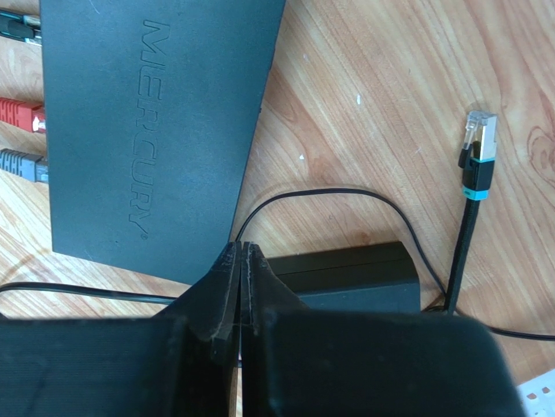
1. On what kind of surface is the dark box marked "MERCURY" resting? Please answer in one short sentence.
The box is resting on a surface with a light wood grain.
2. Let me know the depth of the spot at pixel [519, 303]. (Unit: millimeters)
249
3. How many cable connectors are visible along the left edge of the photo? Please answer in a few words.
Three connectors
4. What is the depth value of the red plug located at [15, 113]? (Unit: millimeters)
178
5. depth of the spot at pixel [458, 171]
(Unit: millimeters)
205
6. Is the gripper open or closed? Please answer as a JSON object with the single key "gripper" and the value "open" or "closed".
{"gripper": "closed"}
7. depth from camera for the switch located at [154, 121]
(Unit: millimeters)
168
